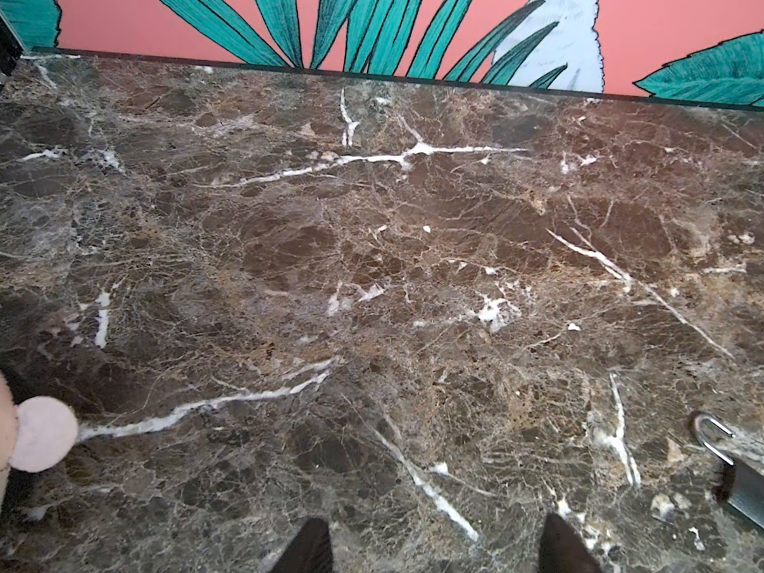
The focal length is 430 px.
Which side edge of the image, right or left, would the dark padlock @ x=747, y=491 reach if pushed sideways along the longest route out?
Left
Of the gripper's left or right sides in the wrist camera view, which one lacks the dark padlock?
Left
Using top-left origin pixel coordinates, which of the dark padlock or the marble has the minimum vertical coordinate?
The marble
In a y-up frame laid over the photo, is the y component of the offset vector from the marble toward the dark padlock negative or positive?
Negative
